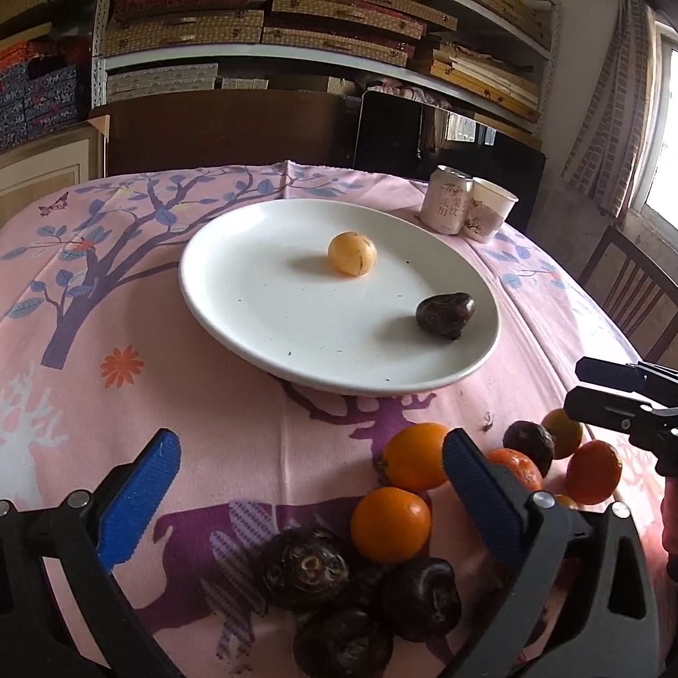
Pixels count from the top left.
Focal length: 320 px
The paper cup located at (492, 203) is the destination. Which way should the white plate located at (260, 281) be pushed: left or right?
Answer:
Right.
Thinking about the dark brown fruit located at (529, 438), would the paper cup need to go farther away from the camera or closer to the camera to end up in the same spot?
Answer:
Closer.
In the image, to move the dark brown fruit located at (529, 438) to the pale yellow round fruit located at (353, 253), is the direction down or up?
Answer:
Up.
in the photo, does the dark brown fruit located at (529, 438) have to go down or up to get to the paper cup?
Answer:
Up.
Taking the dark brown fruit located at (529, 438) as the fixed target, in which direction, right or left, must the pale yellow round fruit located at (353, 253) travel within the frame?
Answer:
Right.
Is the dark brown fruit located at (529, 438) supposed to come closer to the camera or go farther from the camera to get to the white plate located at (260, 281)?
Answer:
Farther.
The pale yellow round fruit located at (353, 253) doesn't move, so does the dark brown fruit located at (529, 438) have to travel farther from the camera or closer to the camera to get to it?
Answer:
Farther.
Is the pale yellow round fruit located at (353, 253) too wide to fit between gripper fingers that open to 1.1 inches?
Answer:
Yes.
